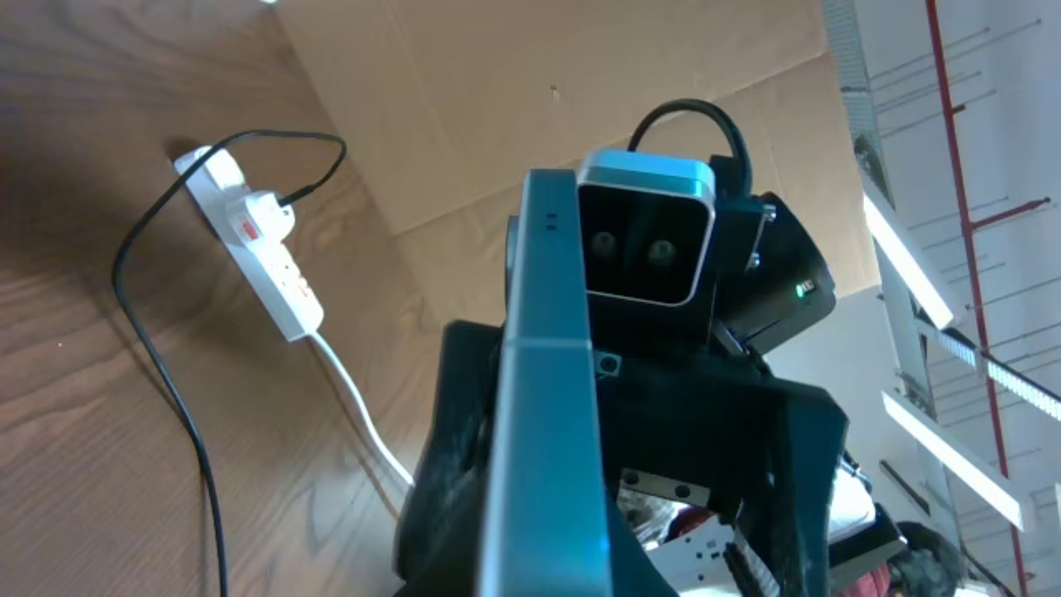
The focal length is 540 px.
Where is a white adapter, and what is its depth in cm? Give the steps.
Position in the image: (252, 223)
Opposite edges: (211, 158), (321, 322)
Size in pixels = √((321 − 211)² + (322 − 158)²) = 197 px
True size ≈ 19.3 cm
Depth = focal length × true size / size in pixels = 540 × 19.3 / 197 = 52.9 cm
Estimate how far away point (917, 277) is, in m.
2.910
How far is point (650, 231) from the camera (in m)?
0.164
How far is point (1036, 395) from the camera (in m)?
2.826
